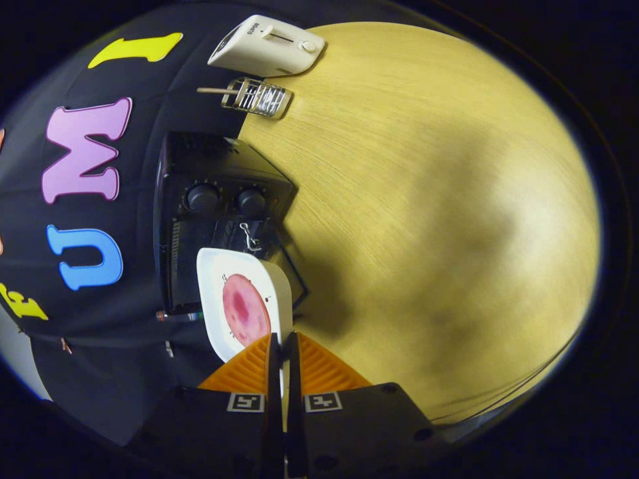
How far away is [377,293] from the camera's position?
226mm

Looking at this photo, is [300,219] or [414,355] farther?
[300,219]

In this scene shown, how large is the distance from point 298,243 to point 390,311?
165 millimetres

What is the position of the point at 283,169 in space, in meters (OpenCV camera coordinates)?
(-0.054, -0.129, 0.322)

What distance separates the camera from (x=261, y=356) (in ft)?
0.343

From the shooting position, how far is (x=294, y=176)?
0.308m

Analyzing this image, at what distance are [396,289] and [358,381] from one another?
0.145 meters

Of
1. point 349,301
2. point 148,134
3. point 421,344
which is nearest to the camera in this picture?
point 421,344

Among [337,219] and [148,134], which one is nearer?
[337,219]

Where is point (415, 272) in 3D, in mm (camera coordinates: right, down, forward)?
(97, 36, 196)

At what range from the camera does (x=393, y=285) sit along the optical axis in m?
0.213

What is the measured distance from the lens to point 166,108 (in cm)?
37.1

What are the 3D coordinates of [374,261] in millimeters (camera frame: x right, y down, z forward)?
(60, 27, 228)

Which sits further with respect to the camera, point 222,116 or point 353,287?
point 222,116

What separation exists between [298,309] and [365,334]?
120mm

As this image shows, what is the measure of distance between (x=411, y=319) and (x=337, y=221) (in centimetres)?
15.8

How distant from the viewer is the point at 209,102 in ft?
1.482

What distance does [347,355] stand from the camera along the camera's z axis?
9.89 inches

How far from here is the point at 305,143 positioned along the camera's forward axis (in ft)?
0.951

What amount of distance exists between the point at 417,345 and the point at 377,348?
0.178 feet

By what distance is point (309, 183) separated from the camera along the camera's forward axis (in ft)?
0.953

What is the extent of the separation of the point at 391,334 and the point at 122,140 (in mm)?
795

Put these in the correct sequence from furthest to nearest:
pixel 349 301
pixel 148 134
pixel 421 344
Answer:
pixel 148 134
pixel 349 301
pixel 421 344
